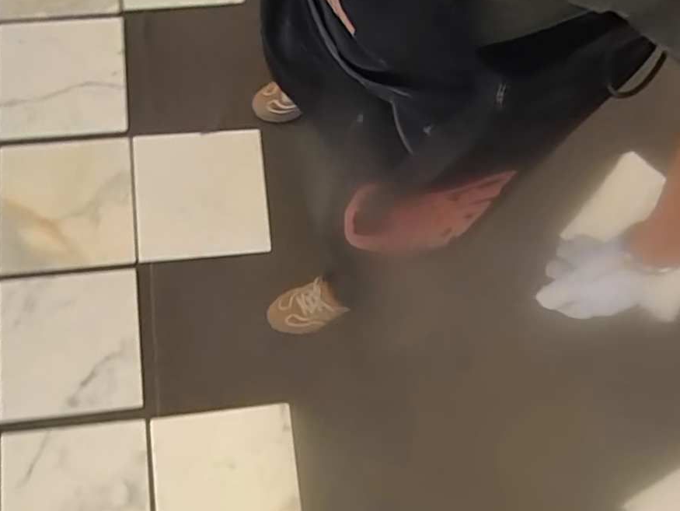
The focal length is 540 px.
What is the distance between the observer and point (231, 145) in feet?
4.474

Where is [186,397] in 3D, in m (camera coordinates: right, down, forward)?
(-0.358, 0.329, 1.204)

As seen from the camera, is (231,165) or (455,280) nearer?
(231,165)

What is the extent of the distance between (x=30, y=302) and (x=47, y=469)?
0.383m

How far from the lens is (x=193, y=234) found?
4.285 feet

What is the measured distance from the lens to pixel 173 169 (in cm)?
133.4

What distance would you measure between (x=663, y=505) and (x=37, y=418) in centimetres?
149.9

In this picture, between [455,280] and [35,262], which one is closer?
[35,262]

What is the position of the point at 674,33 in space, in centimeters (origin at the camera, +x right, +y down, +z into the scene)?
(13.6, -9.1, 24.2)

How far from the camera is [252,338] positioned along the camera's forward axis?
1284mm

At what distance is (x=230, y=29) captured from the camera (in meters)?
1.411

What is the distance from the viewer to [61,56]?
136.4cm

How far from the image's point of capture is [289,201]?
137.7 cm

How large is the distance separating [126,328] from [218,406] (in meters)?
0.288

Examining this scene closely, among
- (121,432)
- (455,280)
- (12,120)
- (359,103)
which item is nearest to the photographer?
(359,103)

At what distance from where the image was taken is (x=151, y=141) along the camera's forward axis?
4.379ft

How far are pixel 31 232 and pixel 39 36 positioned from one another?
537mm

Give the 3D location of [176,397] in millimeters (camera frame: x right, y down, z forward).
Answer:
(-381, 329, 1200)

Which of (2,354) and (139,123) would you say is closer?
(2,354)

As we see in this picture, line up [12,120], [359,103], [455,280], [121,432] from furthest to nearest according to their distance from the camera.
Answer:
[455,280] > [12,120] > [121,432] > [359,103]

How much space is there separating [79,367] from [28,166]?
53.0cm

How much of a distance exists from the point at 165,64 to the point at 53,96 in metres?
0.303

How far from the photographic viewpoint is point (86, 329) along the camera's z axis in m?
1.210
